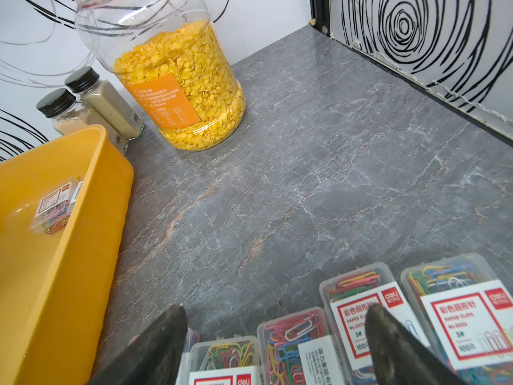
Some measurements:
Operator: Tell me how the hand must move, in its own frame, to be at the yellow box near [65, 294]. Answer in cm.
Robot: The fingertips will meet the yellow box near [65, 294] after a gripper-frame move of 17.0 centimetres to the left, 5.8 centimetres down and 5.6 centimetres forward.
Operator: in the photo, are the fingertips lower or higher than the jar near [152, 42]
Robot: In the photo, the fingertips appear lower than the jar near [152, 42].
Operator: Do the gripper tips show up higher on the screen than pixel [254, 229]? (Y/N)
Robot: N.
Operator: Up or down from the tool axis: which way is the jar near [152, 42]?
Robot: In the gripper's frame, the vertical direction toward the jar near [152, 42] is up.
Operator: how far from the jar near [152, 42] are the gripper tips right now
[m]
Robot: The distance from the fingertips to the jar near [152, 42] is 0.260 metres.
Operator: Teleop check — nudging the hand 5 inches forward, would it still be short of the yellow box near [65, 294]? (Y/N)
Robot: N
